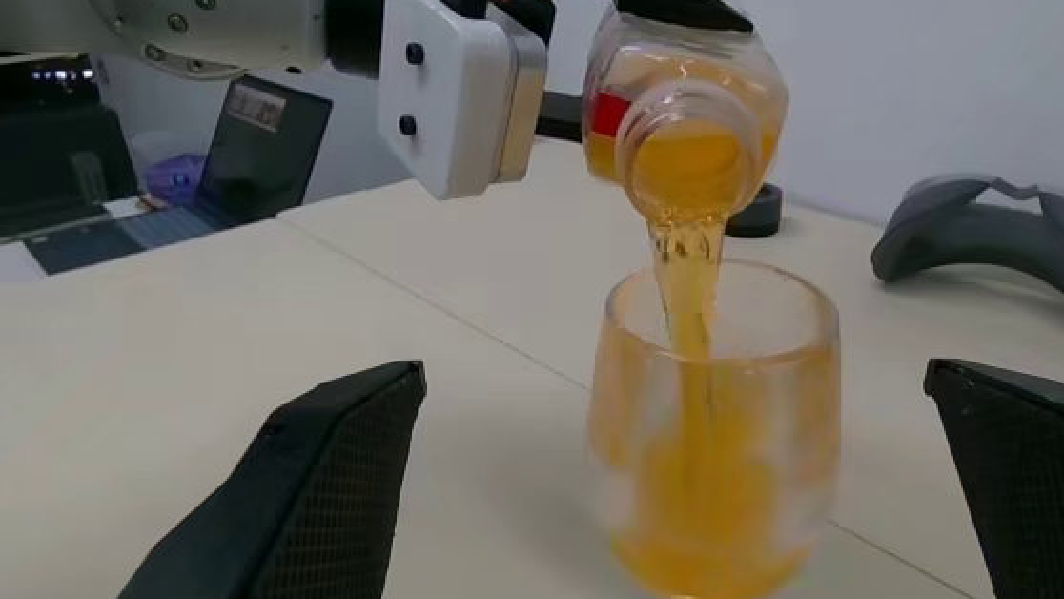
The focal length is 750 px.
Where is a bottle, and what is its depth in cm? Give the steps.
Pixel: (683, 102)
Edges: (584, 107), (776, 140)
Span in pixels = sqrt((776 - 584)**2 + (140 - 107)**2) = 195 px
Actual span ~ 5.3 cm
Distance = focal length * actual span / span in pixels = 750 * 5.3 / 195 = 20.4 cm
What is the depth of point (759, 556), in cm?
17.8
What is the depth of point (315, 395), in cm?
8.1
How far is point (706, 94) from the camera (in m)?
0.19
